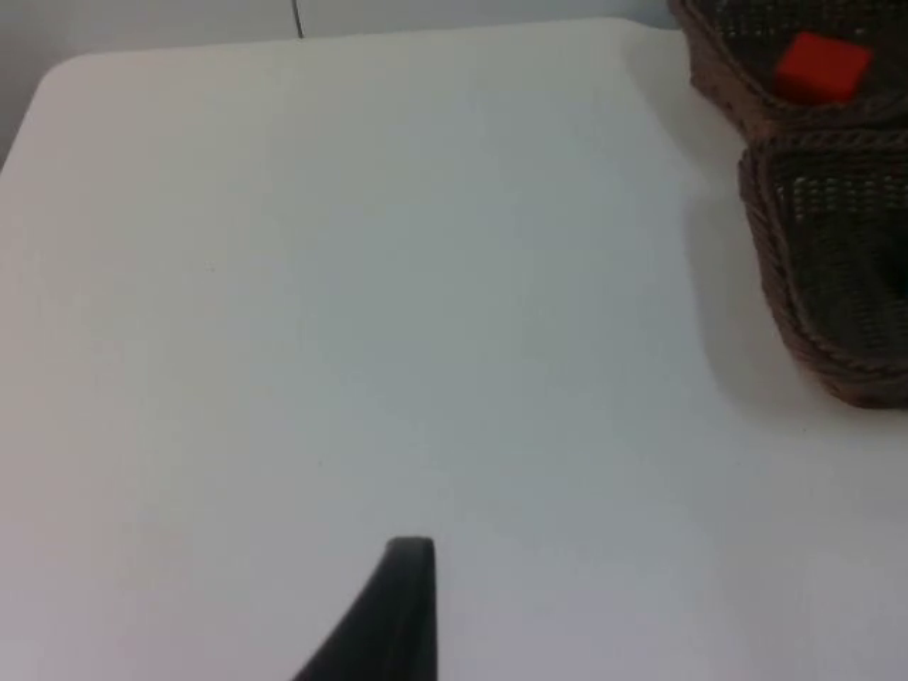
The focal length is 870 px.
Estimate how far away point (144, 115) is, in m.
0.685
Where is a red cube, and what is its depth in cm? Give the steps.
Pixel: (820, 70)
Edge pixels: (779, 62), (861, 81)
Size in pixels = √((861 − 779)² + (81 − 62)²) = 84 px
Real size ≈ 5.2 cm
Distance from the camera = focal length × real size / size in pixels = 870 × 5.2 / 84 = 53.9 cm
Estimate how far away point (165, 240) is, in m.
0.591
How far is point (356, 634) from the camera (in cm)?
8.7
